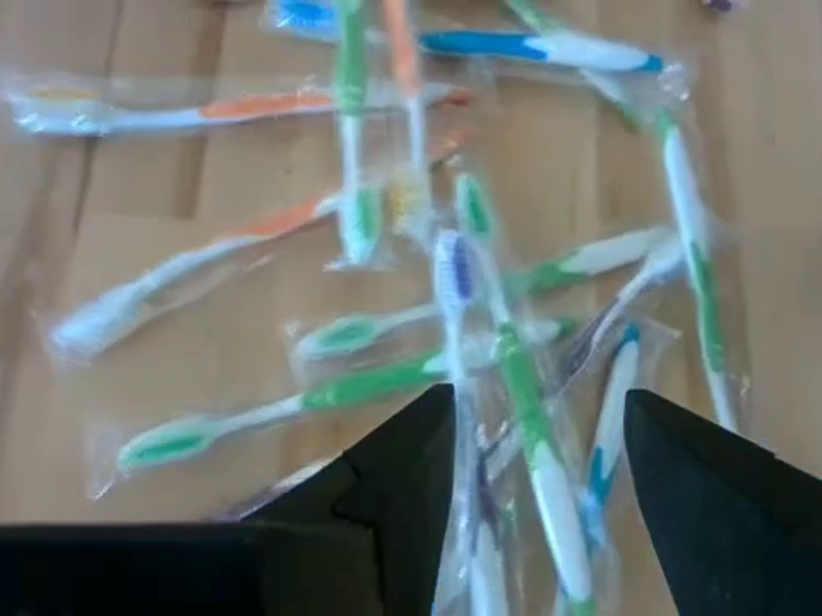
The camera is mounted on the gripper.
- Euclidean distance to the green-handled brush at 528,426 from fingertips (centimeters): 12.9
